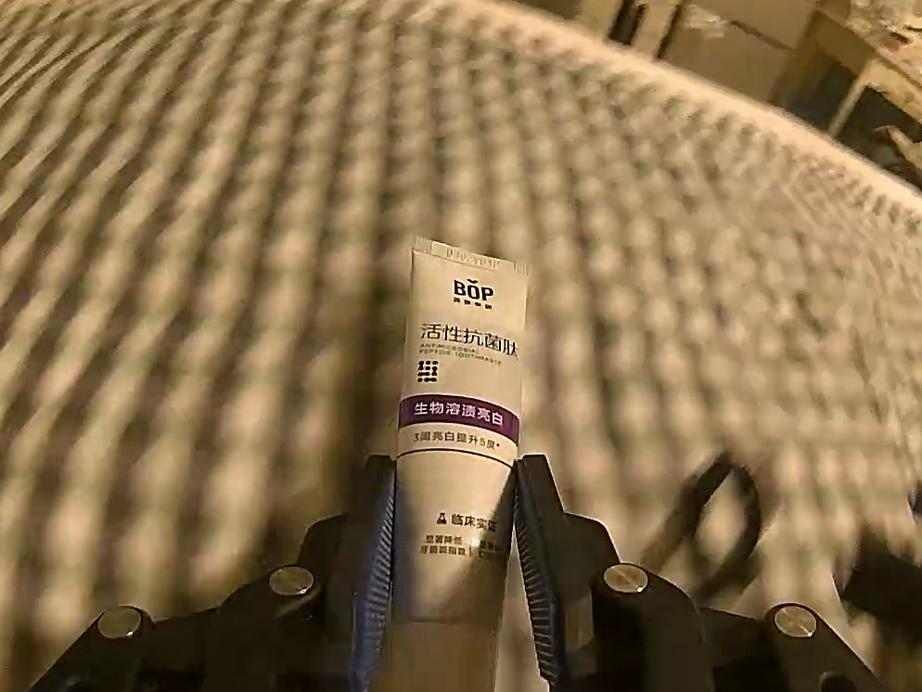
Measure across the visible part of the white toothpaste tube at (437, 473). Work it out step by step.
Actual span ~ 2.4 cm
Edge pixels: (397, 470), (510, 481)
Span in pixels = sqrt((510 - 397)**2 + (481 - 470)**2) = 114 px
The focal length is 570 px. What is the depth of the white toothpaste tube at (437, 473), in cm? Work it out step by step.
Depth = focal length * actual span / span in pixels = 570 * 2.4 / 114 = 12.0 cm
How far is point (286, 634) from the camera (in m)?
0.070
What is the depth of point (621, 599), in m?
0.074
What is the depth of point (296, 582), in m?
0.080
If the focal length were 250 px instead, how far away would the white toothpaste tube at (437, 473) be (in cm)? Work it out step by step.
Depth = focal length * actual span / span in pixels = 250 * 2.4 / 114 = 5.3 cm
